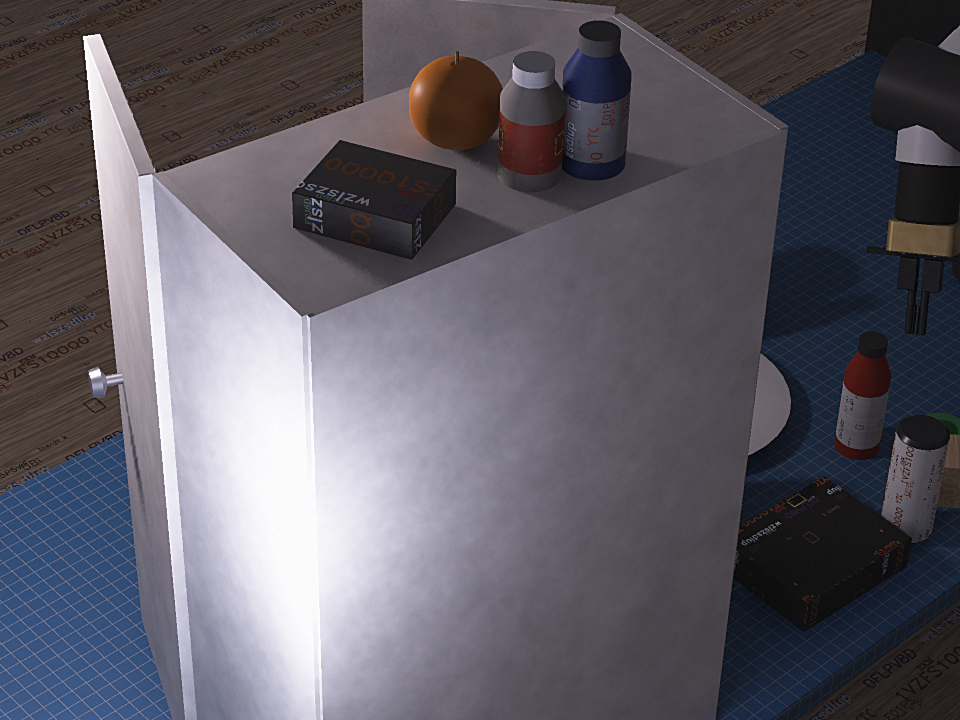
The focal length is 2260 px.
<question>From the viewpoint of this shot, is the bottle @ (531, 125) under 200 centimetres away?</question>
<answer>yes</answer>
<question>From the viewpoint of this shot, is the box @ (817, 553) under 300 centimetres away?</question>
<answer>yes</answer>
<question>From the viewpoint of this shot, is point (855, 511) under 540 centimetres away?</question>
<answer>yes</answer>
<question>From the viewpoint of this shot, is point (549, 359) under 70 centimetres away?</question>
<answer>no</answer>
<question>From the viewpoint of this shot, is point (41, 660) under 100 centimetres away?</question>
<answer>no</answer>
<question>From the viewpoint of this shot, is point (914, 683) under 430 centimetres away?</question>
<answer>yes</answer>
<question>At what distance from the camera does point (774, 608) appear?</question>
<answer>223 centimetres</answer>
<question>Estimate how far from the lens point (935, 447) is.</question>
<answer>223 centimetres</answer>
